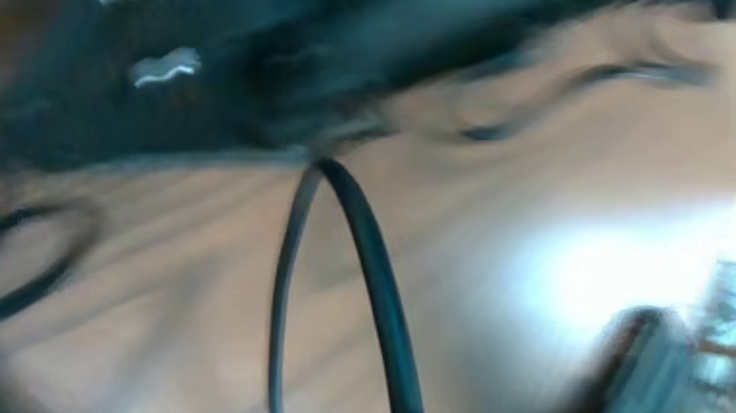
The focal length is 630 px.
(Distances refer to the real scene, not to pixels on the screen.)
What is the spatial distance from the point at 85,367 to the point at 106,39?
125 millimetres

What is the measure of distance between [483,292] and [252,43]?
0.247 m

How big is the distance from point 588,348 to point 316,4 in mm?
337

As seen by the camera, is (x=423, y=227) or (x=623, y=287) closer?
(x=423, y=227)

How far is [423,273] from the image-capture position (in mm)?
329

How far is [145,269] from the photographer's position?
0.243 metres

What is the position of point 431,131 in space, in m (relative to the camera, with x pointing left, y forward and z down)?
(-0.037, 0.357, -0.042)

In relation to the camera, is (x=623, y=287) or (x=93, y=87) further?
(x=623, y=287)

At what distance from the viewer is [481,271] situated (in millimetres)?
357

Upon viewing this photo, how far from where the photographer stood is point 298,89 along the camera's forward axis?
0.148 m

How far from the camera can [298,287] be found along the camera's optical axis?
28.1cm

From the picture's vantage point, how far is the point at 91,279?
23.0 cm

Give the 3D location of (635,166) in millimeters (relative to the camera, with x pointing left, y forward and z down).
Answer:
(-219, 498, -33)

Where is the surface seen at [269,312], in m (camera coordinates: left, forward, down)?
(0.042, 0.270, 0.046)

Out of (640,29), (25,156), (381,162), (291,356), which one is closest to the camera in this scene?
(25,156)

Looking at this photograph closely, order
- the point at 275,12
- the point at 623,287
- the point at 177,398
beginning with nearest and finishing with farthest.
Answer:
the point at 275,12, the point at 177,398, the point at 623,287

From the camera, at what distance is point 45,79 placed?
160mm

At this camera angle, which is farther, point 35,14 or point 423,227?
point 423,227

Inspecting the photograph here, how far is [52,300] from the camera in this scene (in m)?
0.221

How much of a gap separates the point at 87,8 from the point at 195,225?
12.0 centimetres

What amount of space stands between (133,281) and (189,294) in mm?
22

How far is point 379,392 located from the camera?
29.3 centimetres

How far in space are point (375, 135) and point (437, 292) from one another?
0.294 ft
